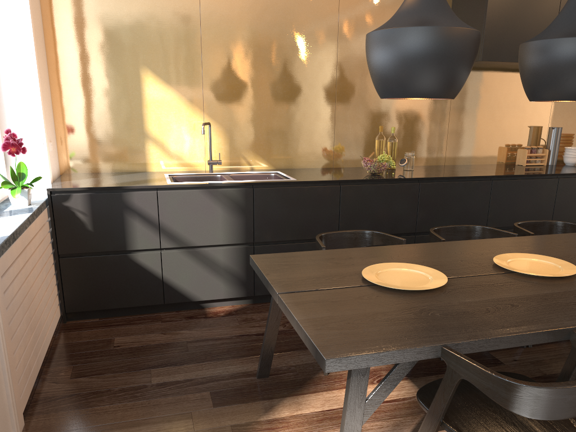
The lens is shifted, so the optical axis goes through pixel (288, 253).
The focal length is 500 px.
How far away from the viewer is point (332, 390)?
2519 millimetres

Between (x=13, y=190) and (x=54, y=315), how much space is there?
793mm

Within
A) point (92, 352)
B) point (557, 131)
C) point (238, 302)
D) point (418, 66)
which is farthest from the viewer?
point (557, 131)

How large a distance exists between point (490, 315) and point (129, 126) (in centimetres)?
294

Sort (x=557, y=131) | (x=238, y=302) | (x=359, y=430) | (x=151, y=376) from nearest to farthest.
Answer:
(x=359, y=430)
(x=151, y=376)
(x=238, y=302)
(x=557, y=131)

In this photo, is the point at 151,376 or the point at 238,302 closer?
the point at 151,376

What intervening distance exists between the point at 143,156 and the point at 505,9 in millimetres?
2939

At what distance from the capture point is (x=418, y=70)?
171cm

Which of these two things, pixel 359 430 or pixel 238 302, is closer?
pixel 359 430

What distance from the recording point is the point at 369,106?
415 cm

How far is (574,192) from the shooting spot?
4094 mm

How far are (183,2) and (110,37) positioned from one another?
0.58 m

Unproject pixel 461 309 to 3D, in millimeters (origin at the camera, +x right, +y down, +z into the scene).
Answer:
(629, 204, 1802)

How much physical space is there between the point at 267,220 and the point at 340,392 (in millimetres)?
1377

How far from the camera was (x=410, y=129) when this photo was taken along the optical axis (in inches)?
169

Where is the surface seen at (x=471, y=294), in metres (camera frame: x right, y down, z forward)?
(0.72, 0.16, 1.95)

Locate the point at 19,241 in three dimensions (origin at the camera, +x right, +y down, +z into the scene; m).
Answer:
(-1.27, -0.06, 2.35)

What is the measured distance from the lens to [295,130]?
159 inches

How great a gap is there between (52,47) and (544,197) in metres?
3.87

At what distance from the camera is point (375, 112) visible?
418 centimetres

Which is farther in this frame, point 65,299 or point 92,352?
point 65,299

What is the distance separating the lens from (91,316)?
333 centimetres

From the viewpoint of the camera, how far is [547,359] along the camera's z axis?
286 cm
